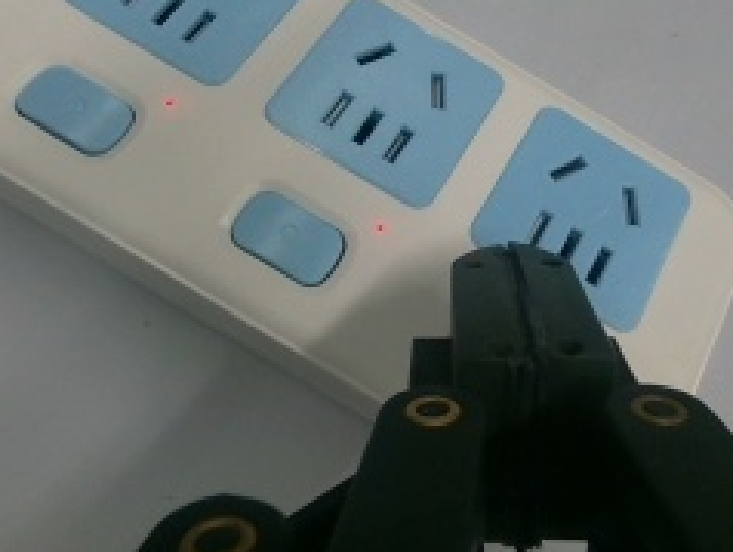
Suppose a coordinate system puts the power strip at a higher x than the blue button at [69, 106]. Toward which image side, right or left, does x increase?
Right.

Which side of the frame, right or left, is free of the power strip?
Right.

